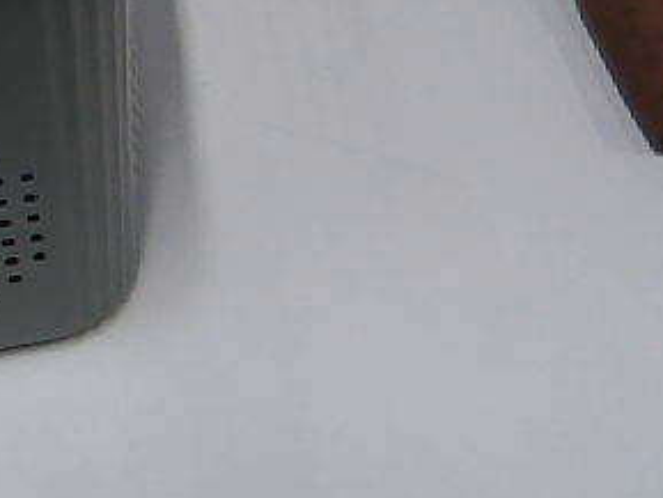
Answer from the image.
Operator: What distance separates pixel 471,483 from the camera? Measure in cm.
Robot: about 41.2 cm
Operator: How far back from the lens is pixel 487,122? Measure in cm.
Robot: about 54.7 cm
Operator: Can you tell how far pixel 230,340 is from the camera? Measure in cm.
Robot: about 44.8 cm
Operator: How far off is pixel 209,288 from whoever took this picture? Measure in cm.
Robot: about 46.6 cm
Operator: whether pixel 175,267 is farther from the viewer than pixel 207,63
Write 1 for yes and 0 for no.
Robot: 0
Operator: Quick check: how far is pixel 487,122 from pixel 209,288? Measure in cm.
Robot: about 16.4 cm
